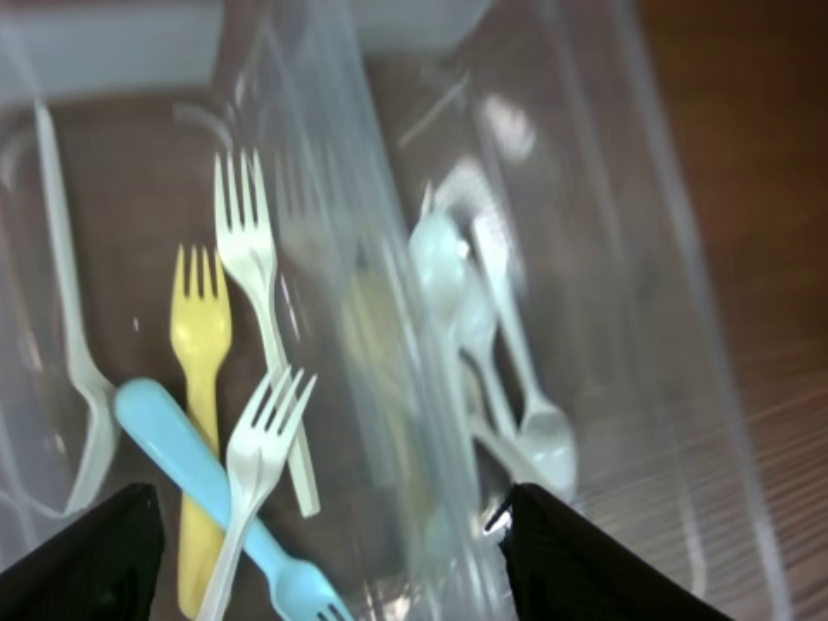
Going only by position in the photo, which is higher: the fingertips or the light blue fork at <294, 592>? the fingertips
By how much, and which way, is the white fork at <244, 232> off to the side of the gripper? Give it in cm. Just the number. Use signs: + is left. 4.3
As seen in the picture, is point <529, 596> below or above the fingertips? below
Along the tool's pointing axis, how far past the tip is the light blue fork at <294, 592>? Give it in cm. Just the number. 9.8
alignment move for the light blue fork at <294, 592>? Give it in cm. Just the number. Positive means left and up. [1.9, -15.1]
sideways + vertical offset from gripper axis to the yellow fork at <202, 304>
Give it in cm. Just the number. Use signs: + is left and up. [5.9, -3.3]
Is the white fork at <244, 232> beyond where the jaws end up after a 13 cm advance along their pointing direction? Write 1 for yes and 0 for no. 1
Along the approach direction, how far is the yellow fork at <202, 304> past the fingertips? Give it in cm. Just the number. 15.1
